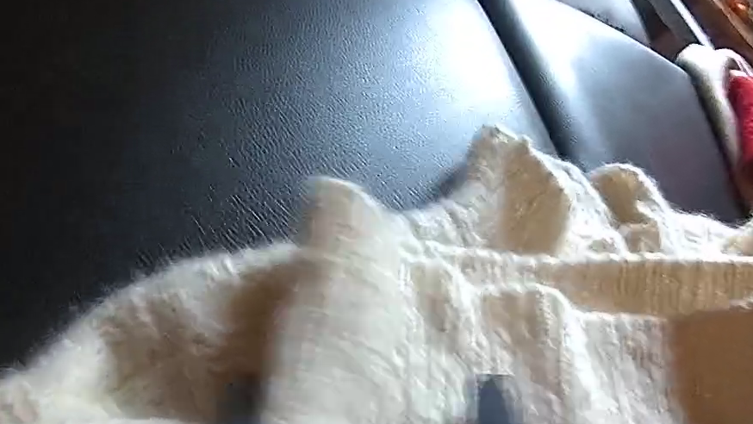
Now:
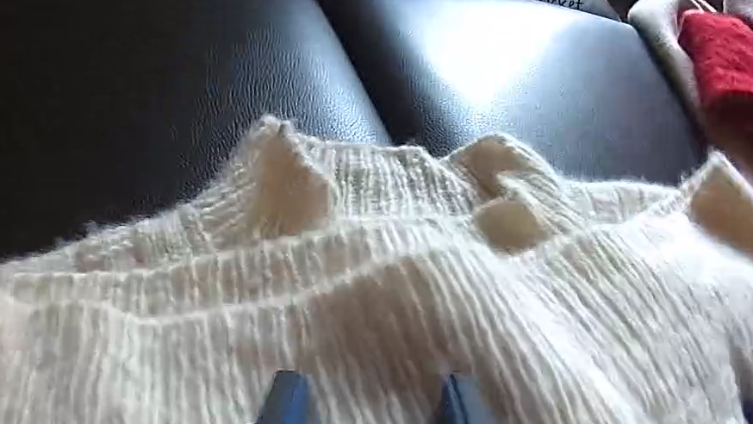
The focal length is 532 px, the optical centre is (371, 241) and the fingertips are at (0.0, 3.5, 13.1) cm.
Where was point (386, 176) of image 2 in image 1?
[566, 189]
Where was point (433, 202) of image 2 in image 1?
[592, 217]
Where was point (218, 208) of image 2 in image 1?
[480, 209]
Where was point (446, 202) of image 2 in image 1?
[598, 218]
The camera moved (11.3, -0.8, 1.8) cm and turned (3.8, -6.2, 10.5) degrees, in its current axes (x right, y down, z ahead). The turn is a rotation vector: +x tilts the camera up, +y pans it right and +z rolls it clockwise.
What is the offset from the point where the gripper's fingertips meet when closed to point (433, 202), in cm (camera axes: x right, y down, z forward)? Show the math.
In image 1: (592, 217)
Lens distortion: too large to triangulate
Depth by eye: about 21.5 cm
Right of the camera = (x - centre x) * depth / focal length = (433 - 371) * 21.5 / 532 = 2.5 cm
Down from the camera = (y - centre y) * depth / focal length = (202 - 241) * 21.5 / 532 = -1.6 cm
From the fingertips = (right, down, depth) - fingertips = (2.5, -1.6, 21.5) - (0.0, 3.5, 13.1) = (2.5, -5.1, 8.4) cm
If I closed now, would that point be between the fingertips? no
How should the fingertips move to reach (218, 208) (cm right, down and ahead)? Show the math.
In image 1: (480, 209)
Lens distortion: small
Corrected for the turn = (480, 209) rotated by (-3.8, 6.2, -10.5) degrees = (536, 219)
Parallax in x = 536 - 218 = 318 px
Pixels from centre = 536 - 371 = 165 px
Depth = (focal length * move right - pixels from centre * move ahead) / parallax = (532 * 11.3 - 165 * 1.8) / 318 = (6011.6 - 297) / 318 = 5714.6 / 318 = 18.0 cm
Right of the camera = (x - centre x) * depth / focal length = (218 - 371) * 18.0 / 532 = -5.2 cm
Down from the camera = (y - centre y) * depth / focal length = (208 - 241) * 18.0 / 532 = -1.1 cm
From the fingertips = (right, down, depth) - fingertips = (-5.2, -1.1, 18.0) - (0.0, 3.5, 13.1) = (-5.2, -4.6, 4.9) cm
If I closed now, would that point be between the fingertips? no
